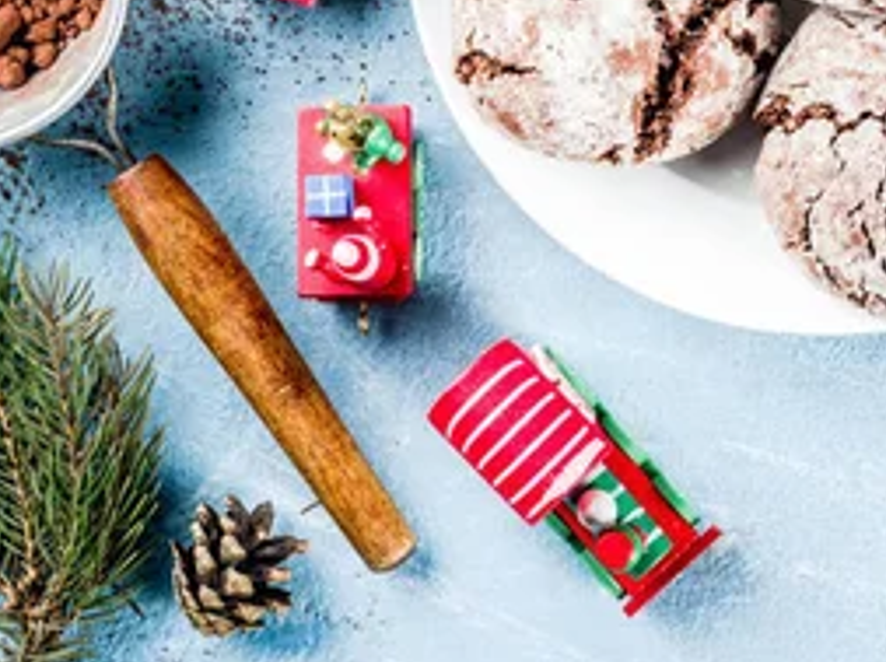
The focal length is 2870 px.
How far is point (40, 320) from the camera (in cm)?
65.4
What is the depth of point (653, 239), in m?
0.627
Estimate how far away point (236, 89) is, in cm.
66.9
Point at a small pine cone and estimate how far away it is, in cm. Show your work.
Location: (232, 569)
Opposite edges: (215, 635), (246, 509)
Size in the image = √((246 - 215)² + (635 - 509)²) = 130 px
Real size ≈ 2.9 cm
Distance = focal length × real size / size in the image = 2870 × 2.9 / 130 = 64.0 cm
